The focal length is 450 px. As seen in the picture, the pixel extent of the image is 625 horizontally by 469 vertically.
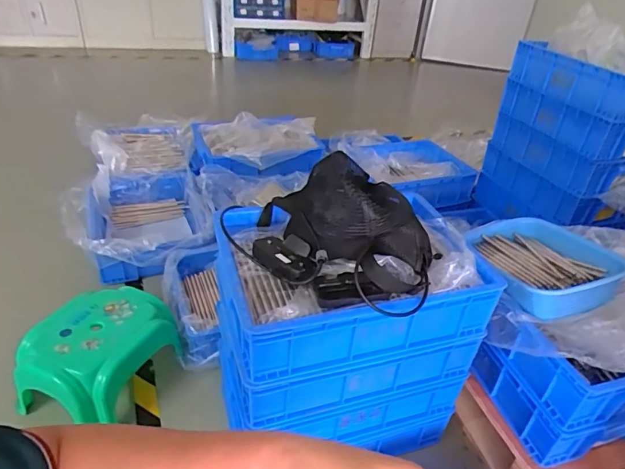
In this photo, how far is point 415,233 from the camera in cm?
68.0

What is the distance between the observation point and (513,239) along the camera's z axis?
92.8 centimetres

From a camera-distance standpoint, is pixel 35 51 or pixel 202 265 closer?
pixel 202 265

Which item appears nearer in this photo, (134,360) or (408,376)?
(408,376)

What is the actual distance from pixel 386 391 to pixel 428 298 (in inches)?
7.91

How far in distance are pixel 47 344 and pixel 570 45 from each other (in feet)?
4.41

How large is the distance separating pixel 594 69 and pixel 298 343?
39.32 inches

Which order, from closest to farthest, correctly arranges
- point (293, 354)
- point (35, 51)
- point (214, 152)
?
point (293, 354)
point (214, 152)
point (35, 51)

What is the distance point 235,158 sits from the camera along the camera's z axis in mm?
1381

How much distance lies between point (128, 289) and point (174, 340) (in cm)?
14.8

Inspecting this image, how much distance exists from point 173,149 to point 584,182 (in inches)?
49.26

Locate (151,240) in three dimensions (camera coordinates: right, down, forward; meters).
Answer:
(-0.392, 0.016, 1.135)

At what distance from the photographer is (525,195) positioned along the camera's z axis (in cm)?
129.8

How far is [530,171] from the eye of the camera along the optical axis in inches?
50.54

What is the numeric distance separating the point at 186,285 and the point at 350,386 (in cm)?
53.4

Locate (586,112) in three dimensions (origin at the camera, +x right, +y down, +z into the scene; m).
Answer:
(0.679, -0.303, 1.096)

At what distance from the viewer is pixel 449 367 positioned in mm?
748

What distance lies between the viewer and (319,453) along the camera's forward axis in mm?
298

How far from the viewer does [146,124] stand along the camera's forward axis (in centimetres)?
169.4

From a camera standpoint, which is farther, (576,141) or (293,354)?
(576,141)

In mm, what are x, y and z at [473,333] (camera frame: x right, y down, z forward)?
(259, 158, 713)

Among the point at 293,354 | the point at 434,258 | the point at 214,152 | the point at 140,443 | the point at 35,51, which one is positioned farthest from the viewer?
the point at 35,51

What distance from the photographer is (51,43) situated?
7.644ft
